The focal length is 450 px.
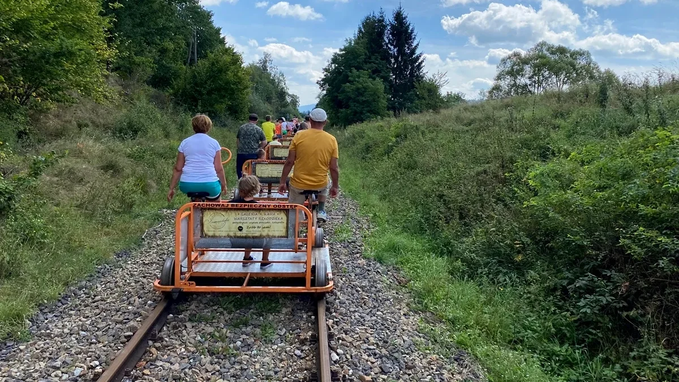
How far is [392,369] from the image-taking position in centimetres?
418

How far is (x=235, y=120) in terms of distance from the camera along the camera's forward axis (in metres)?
37.9

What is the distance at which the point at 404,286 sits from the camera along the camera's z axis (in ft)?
21.2

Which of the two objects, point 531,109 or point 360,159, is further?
point 360,159

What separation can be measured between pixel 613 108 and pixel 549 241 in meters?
6.14

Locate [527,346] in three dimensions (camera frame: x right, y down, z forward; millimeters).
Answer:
(2059, 1708, 4965)

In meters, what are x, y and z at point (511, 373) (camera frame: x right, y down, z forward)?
(1.61, 1.70, 4.22)

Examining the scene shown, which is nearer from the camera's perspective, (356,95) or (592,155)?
(592,155)

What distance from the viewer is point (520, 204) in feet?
25.2

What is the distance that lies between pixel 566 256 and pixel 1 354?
639cm

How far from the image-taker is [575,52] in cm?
4747

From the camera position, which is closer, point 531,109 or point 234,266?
point 234,266

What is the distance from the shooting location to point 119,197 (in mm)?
9719

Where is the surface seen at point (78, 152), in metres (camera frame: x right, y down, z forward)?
(-6.92, -1.02, 11.99)

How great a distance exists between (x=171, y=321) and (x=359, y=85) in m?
37.3

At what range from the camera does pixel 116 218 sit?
893 centimetres

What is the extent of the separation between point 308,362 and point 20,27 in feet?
36.1

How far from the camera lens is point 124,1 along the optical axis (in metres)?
28.5

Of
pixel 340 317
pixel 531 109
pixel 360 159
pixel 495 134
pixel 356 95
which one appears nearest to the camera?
pixel 340 317

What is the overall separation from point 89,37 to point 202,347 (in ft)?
40.9

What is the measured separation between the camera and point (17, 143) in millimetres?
11492

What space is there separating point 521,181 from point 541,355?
4557mm

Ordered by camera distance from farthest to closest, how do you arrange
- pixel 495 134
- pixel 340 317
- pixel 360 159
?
pixel 360 159
pixel 495 134
pixel 340 317
